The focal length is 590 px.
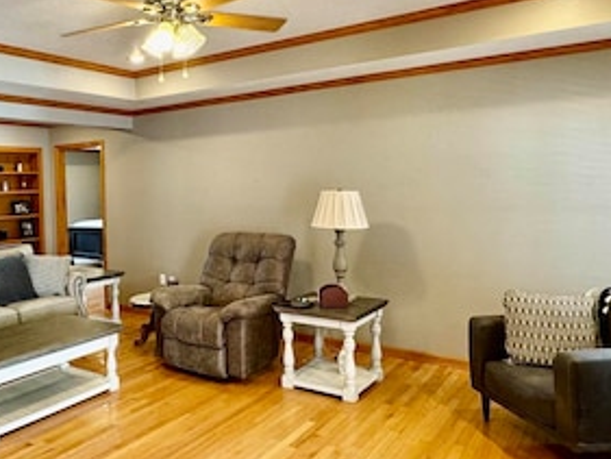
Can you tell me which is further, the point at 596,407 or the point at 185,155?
the point at 185,155

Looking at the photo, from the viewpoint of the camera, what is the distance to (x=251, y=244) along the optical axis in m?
5.14

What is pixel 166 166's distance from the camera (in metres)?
6.06

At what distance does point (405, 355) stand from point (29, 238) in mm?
4915

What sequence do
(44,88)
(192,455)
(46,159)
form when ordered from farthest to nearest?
(46,159) → (44,88) → (192,455)

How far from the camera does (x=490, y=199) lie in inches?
185

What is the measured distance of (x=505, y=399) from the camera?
3.60m

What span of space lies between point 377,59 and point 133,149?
3.13m

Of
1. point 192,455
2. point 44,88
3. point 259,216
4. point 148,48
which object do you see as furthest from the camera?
point 259,216

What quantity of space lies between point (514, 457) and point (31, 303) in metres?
3.49

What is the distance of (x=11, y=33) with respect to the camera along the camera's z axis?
3.58 meters

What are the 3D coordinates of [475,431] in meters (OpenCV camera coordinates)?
(0.90, 1.14, 3.76)

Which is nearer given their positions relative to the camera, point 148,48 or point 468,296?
point 148,48

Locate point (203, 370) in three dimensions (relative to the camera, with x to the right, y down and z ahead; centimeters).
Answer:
(-79, 105, 436)

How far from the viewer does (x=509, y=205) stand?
15.3 ft

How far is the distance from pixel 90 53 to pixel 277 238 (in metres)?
2.17

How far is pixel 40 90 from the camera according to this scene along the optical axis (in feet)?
14.6

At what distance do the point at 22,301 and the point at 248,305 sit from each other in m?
1.94

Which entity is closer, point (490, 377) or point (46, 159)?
point (490, 377)

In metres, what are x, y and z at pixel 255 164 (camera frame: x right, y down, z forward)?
(-0.51, -0.62, 5.52)

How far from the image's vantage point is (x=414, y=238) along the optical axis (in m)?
4.96

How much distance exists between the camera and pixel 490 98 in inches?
183

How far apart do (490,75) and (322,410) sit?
2647mm
